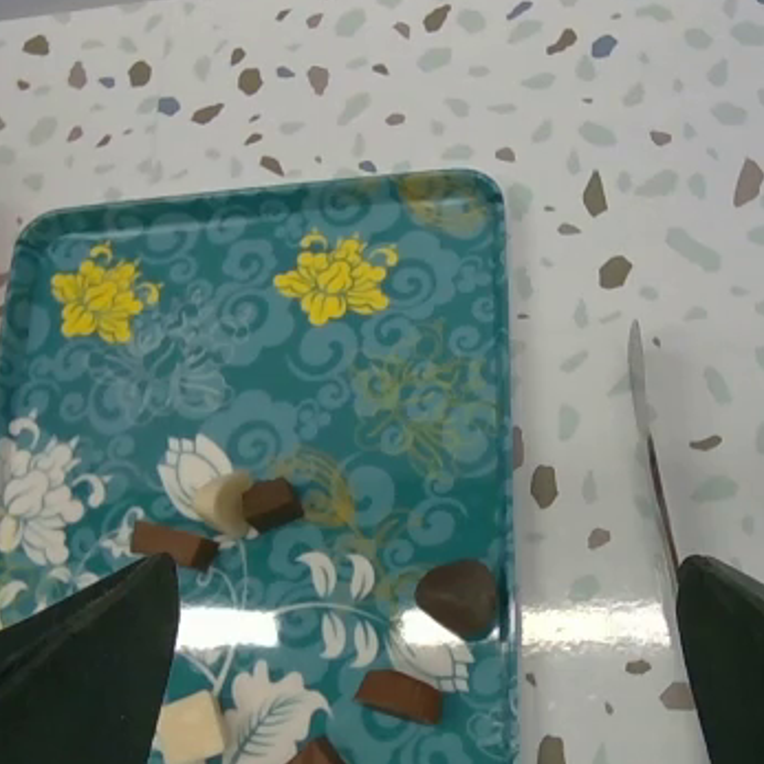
Scanning the camera image from right to left, does the white square show up earlier than the gripper?
A: yes
B: no
B
Which way should the gripper move sideways to back away from the white square, right or left, from the camera's view?
A: left
B: right
B
